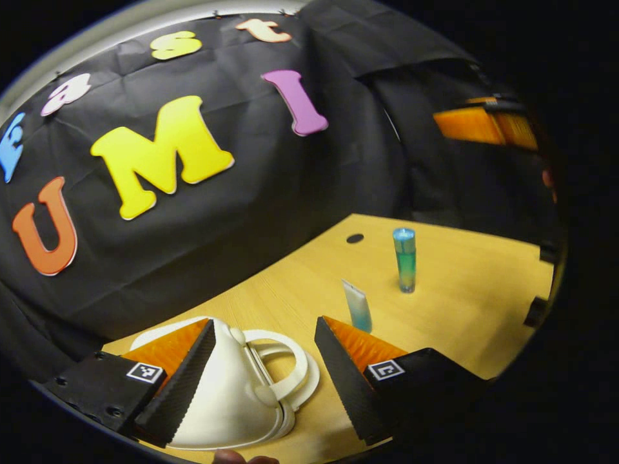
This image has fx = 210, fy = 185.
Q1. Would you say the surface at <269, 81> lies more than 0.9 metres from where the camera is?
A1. no

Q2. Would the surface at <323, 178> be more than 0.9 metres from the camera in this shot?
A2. no

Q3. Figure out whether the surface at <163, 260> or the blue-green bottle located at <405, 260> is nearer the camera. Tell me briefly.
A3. Should be the blue-green bottle located at <405, 260>.

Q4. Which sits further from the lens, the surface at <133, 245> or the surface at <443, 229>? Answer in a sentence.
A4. The surface at <443, 229>, it's more distant.

